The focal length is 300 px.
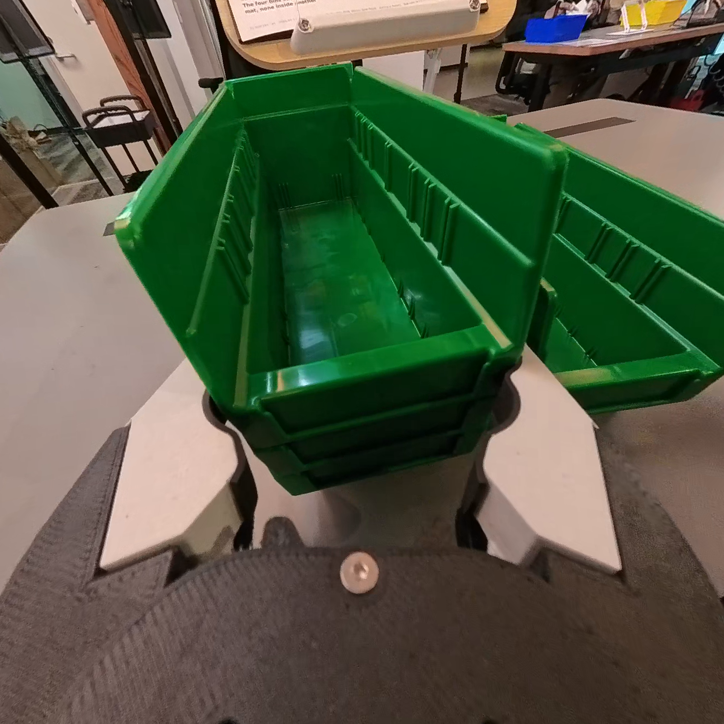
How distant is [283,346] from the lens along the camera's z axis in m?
0.179

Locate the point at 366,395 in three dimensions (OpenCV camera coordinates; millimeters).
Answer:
(1, 11, 99)

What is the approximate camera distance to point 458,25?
33.8cm

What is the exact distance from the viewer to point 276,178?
29.2 cm

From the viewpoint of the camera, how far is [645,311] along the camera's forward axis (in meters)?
0.178

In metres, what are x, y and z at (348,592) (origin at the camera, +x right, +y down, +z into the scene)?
(-0.002, 0.036, 0.048)

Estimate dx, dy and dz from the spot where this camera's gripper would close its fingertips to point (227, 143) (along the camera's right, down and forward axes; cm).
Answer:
(-8.3, -12.0, 3.7)

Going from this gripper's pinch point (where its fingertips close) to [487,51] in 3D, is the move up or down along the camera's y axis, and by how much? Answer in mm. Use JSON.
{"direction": "up", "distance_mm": 4018}

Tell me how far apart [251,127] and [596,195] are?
0.276 metres

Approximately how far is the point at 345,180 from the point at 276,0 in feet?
0.671

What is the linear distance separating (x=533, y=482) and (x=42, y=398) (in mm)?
347

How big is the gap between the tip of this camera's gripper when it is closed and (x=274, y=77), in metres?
0.249

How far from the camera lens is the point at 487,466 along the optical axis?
0.232 ft

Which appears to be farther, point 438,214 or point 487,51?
point 487,51

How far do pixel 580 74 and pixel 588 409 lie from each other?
2.796 metres

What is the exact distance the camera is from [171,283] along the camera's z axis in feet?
0.258

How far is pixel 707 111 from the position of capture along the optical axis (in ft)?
8.876

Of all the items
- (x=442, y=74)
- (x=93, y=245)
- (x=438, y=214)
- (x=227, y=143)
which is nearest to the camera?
(x=438, y=214)

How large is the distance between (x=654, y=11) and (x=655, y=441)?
3.288 metres

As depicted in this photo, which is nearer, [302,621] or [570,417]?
[302,621]

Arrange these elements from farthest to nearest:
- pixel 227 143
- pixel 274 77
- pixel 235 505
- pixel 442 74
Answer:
pixel 442 74 > pixel 274 77 > pixel 227 143 > pixel 235 505

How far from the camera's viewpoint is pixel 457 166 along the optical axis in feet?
0.368

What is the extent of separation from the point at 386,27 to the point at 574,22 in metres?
2.642

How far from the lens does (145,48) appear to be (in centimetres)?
168.3

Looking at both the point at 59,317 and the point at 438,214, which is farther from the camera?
the point at 59,317

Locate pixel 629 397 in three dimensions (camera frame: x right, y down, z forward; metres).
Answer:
(0.134, 0.018, 0.152)

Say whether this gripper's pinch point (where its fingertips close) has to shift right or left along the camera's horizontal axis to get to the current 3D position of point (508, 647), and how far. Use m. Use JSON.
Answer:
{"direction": "right", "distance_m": 0.020}
